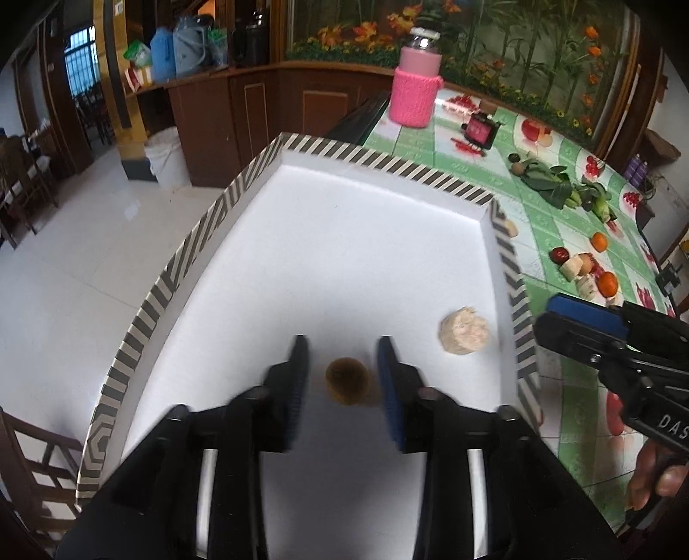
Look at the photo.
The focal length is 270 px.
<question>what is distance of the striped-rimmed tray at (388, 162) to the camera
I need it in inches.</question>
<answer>9.0 in</answer>
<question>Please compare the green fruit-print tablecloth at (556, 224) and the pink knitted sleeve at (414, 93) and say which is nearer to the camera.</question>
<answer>the green fruit-print tablecloth</answer>
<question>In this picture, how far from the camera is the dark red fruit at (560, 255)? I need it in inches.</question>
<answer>8.7 in</answer>
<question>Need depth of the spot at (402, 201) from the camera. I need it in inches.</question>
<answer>9.6 in</answer>
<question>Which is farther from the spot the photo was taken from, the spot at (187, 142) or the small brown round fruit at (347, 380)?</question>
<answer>the spot at (187, 142)</answer>
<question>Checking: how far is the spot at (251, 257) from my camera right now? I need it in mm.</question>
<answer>179 mm</answer>
